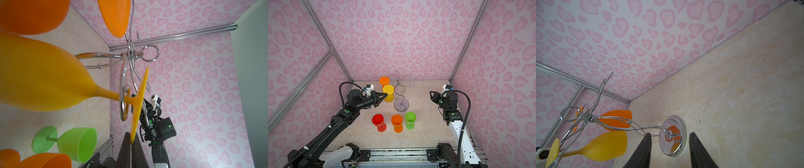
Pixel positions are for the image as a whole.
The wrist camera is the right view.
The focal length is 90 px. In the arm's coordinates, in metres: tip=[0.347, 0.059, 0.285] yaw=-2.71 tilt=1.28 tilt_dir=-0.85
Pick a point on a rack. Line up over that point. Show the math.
Rack: pixel (622, 128)
Where the gripper would land: (740, 155)
Gap right in the image ≈ -0.263 m
Gap up in the image ≈ 0.076 m
Image right, in the arm's axes = (cos(yaw), sin(yaw)) = (cos(-2.71), sin(-2.71)) = (-0.908, -0.418)
Image up, in the arm's axes = (-sin(yaw), cos(yaw)) = (0.418, -0.908)
Move = gap right × image right + gap up × image up = -0.263 × (-0.908, -0.418) + 0.076 × (0.418, -0.908) = (0.271, 0.041) m
Target = tip + move = (0.347, 0.059) + (0.271, 0.041) = (0.618, 0.100) m
Distance to move = √(0.271² + 0.041²) = 0.274 m
Lined up to begin with (within 0.02 m)? 0.274 ≥ 0.02, so no
